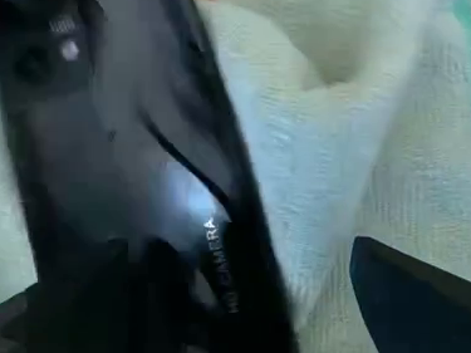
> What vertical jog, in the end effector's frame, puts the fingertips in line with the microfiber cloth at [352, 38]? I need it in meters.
Up: 0.055 m.
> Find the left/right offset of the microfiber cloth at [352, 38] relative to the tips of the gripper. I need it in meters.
Right: 0.036 m.
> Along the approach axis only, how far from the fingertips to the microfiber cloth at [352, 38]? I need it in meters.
About 0.043 m.
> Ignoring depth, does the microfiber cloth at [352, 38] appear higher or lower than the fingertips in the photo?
Higher.
